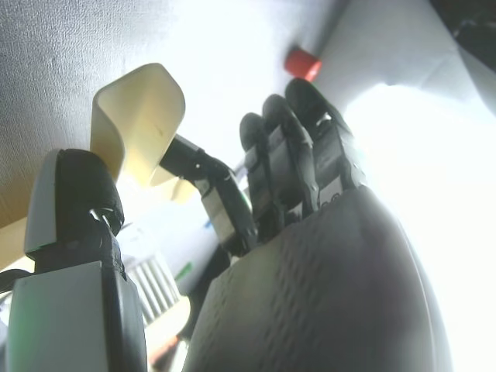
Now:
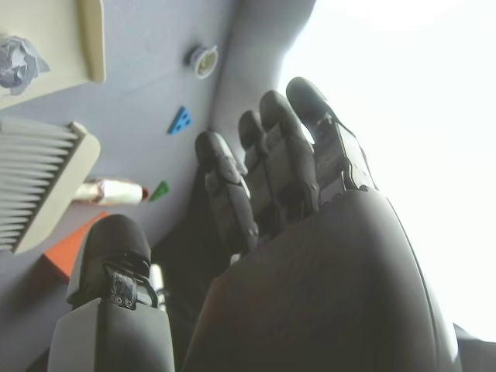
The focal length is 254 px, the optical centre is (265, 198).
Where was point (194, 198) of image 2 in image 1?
[208, 271]
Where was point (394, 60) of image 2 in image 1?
[406, 189]
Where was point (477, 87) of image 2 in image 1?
[479, 219]
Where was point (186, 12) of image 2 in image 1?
[241, 149]
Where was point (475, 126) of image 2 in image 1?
[479, 246]
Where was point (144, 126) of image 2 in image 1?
[190, 227]
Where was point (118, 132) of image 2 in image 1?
[171, 236]
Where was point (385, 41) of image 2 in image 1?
[399, 175]
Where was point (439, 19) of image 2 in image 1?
[444, 169]
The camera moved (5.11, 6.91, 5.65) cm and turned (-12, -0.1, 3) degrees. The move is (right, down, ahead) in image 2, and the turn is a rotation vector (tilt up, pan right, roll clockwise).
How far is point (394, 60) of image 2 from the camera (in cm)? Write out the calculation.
Match in image 1: (406, 189)
Lens distortion: small
Without the rotation = (406, 189) rotated by (12, 0.1, -3) degrees = (409, 127)
Shift in y = 127 - 60 = 67 px
Pixels from centre = 127 - 198 = -71 px
Depth = (focal length * move down - pixels from centre * move ahead) / shift = (254 * 6.91 - (-71) * 5.65) / 67 = (1755.14 - (-401.15)) / 67 = 2156.29 / 67 = 32.2 cm
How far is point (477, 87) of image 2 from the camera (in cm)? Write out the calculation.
Match in image 1: (479, 219)
Lens distortion: small
Without the rotation = (479, 219) rotated by (12, 0.1, -3) degrees = (481, 154)
Shift in y = 154 - 87 = 67 px
Pixels from centre = 154 - 198 = -44 px
Depth = (focal length * move down - pixels from centre * move ahead) / shift = (254 * 6.91 - (-44) * 5.65) / 67 = (1755.14 - (-248.6)) / 67 = 2003.74 / 67 = 29.9 cm
